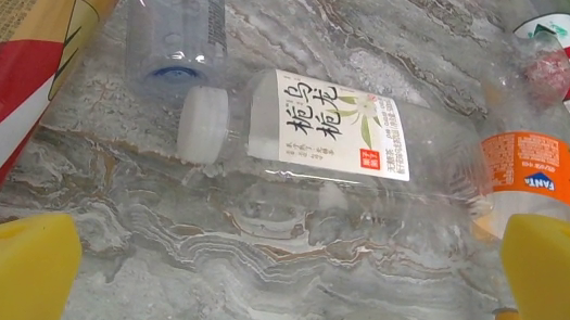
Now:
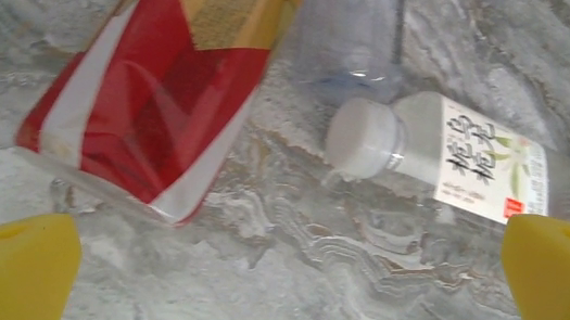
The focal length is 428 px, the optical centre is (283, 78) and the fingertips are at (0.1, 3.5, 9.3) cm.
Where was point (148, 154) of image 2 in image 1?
out of view
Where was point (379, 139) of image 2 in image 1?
[212, 117]
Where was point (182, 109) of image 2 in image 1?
out of view
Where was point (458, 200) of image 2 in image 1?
[305, 157]
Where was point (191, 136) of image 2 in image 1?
out of view
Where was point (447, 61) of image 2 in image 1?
[304, 52]
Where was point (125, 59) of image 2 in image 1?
out of view
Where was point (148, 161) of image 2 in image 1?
out of view
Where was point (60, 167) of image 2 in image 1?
out of view
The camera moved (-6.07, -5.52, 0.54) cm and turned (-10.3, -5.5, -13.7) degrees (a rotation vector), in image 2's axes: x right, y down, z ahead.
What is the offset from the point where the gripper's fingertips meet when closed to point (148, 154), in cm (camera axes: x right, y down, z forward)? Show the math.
In image 1: out of view, so can't triangulate
Depth by eye ~ 13.8 cm
Right of the camera = (x - centre x) * depth / focal length = (148 - 283) * 13.8 / 428 = -4.4 cm
Down from the camera = (y - centre y) * depth / focal length = (154 - 78) * 13.8 / 428 = 2.5 cm
Offset = (right, down, depth) - fingertips = (-4.4, 2.5, 13.8) - (0.1, 3.5, 9.3) = (-4.5, -1.0, 4.5) cm
Would the fingertips close on that exact spot? no
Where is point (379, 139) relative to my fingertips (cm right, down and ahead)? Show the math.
In image 1: (212, 117)
Lens distortion: small
Without the rotation = (212, 117) rotated by (10.3, 5.5, 13.7) degrees = (255, 28)
Shift in x = 255 - 379 = -124 px
Pixels from centre = 255 - 283 = -28 px
Depth = (focal length * move right - pixels from centre * move ahead) / shift = (428 * (-6.07) - (-28) * 0.54) / (-124) = (-2597.96 - (-15.12)) / (-124) = -2582.84 / (-124) = 20.8 cm
Right of the camera = (x - centre x) * depth / focal length = (379 - 283) * 20.8 / 428 = 4.7 cm
Down from the camera = (y - centre y) * depth / focal length = (139 - 78) * 20.8 / 428 = 3.0 cm
Offset = (right, down, depth) - fingertips = (4.7, 3.0, 20.8) - (0.1, 3.5, 9.3) = (4.6, -0.5, 11.5) cm
Would the fingertips close on that exact spot? no
